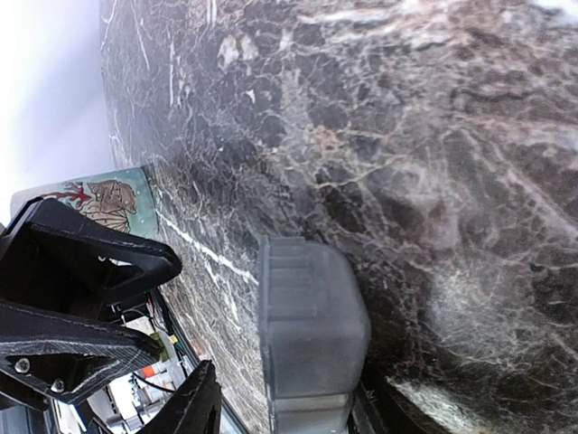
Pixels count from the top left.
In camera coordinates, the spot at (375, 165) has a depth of 0.066 meters.
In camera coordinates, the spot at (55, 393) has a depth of 0.099 meters.
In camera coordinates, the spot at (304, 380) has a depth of 0.070 meters.
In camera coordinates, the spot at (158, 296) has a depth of 0.445 meters.
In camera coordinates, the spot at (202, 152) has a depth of 0.145 meters.
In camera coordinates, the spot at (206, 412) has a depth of 0.078 meters.
